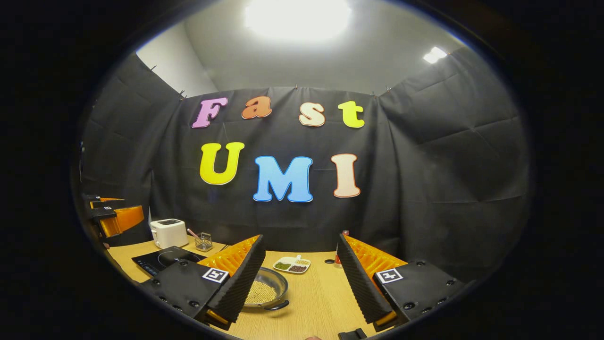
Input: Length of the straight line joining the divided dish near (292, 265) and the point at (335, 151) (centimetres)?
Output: 80.0 centimetres
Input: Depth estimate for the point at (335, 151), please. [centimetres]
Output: 97.1 centimetres
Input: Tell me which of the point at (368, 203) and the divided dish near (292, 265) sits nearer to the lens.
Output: the divided dish near (292, 265)
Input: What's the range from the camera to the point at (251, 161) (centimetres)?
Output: 92.3 centimetres
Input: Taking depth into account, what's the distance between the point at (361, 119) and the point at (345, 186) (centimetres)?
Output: 61.6 centimetres
